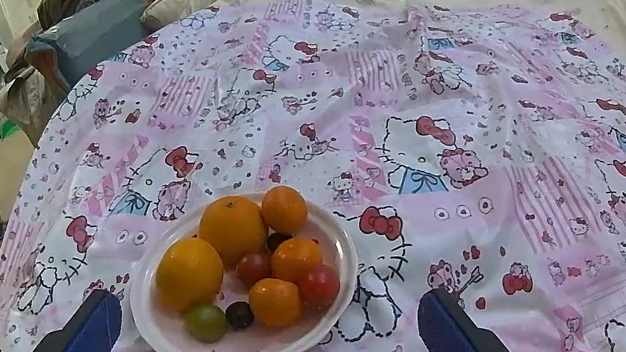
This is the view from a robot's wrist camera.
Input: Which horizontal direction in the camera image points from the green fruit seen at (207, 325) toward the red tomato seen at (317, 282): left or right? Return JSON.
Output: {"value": "right"}
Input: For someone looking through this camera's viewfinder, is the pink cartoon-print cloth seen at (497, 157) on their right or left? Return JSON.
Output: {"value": "right"}
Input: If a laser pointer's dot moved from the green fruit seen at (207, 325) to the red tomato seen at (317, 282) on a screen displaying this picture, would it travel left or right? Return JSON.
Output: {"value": "right"}
